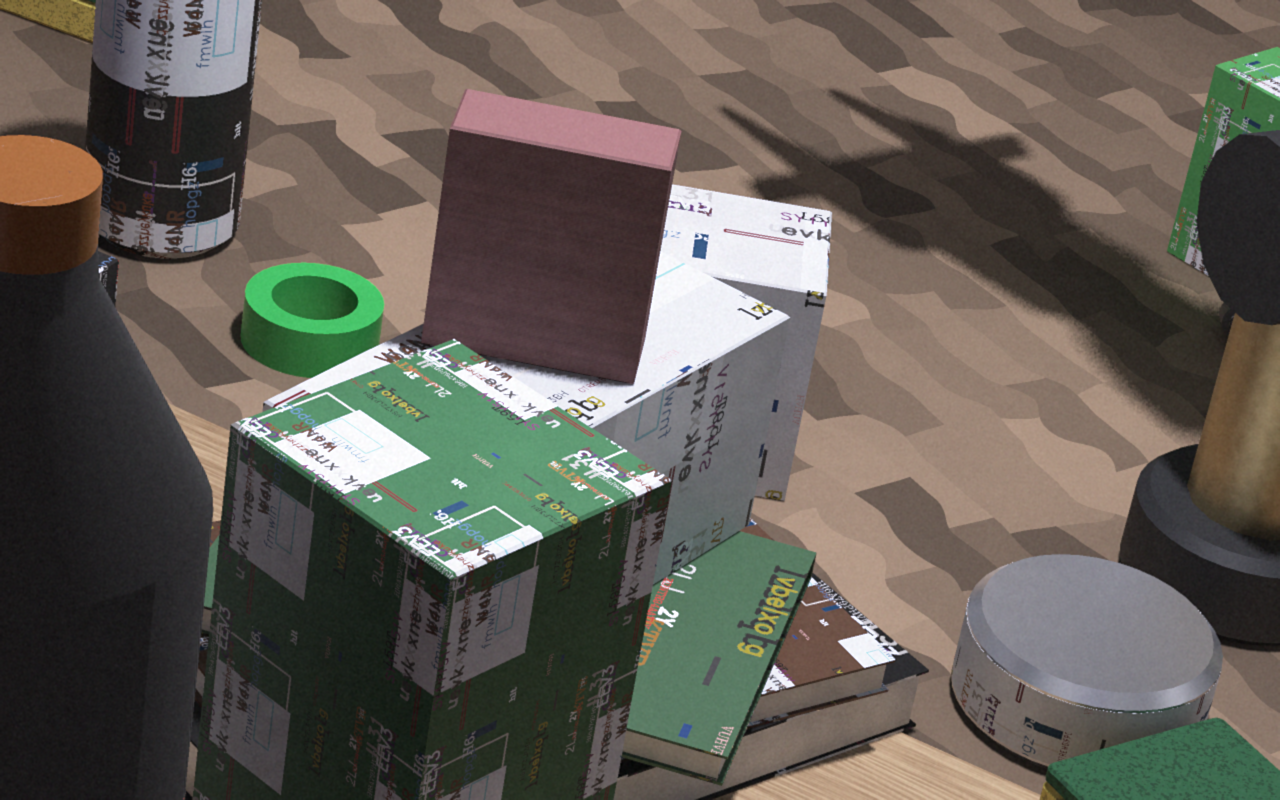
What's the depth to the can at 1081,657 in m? 1.090
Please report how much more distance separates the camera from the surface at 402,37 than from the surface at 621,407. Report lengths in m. 0.485
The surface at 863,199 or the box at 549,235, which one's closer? box at 549,235
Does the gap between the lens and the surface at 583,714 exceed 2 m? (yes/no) no
